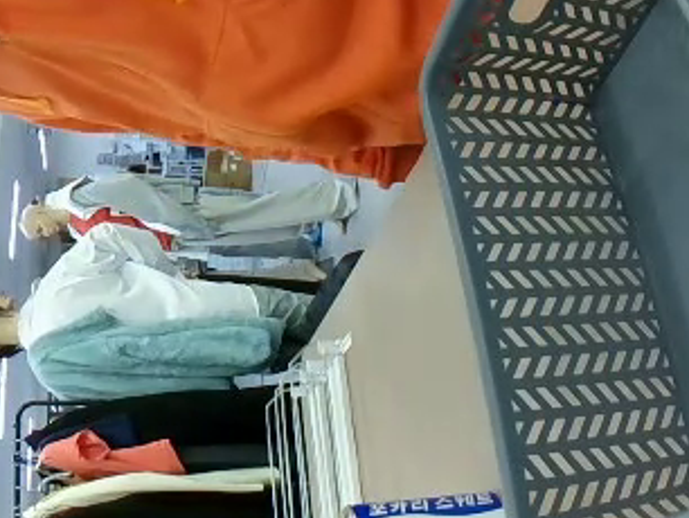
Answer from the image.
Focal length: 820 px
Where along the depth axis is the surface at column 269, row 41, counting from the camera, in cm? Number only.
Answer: 75.0
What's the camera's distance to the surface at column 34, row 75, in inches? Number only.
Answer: 31.4
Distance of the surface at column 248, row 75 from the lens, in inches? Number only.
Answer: 30.1
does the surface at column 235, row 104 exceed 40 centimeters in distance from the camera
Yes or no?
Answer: yes
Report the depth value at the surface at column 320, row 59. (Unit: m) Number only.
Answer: 0.772
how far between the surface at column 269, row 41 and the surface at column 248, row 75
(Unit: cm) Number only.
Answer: 3.9
